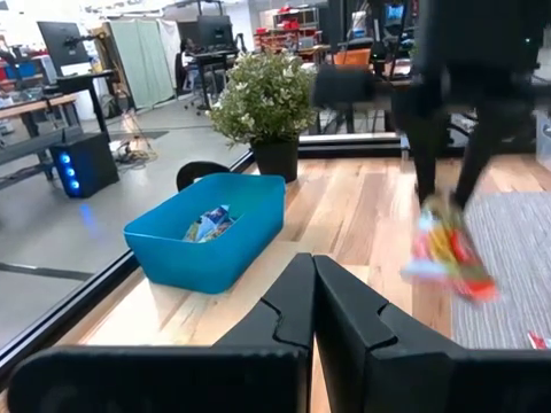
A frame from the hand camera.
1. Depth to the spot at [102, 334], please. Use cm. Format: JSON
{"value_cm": 36.3}
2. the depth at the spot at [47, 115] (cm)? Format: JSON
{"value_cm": 353.6}
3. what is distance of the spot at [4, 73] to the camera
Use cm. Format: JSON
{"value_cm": 359.8}
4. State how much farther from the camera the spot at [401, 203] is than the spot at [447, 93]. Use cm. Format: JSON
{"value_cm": 32.3}
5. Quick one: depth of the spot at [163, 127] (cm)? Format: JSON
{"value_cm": 524.9}
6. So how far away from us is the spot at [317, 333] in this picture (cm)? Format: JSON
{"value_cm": 9.1}
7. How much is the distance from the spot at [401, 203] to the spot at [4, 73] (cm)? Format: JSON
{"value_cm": 432.8}
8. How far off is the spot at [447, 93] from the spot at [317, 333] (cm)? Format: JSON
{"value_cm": 18.0}
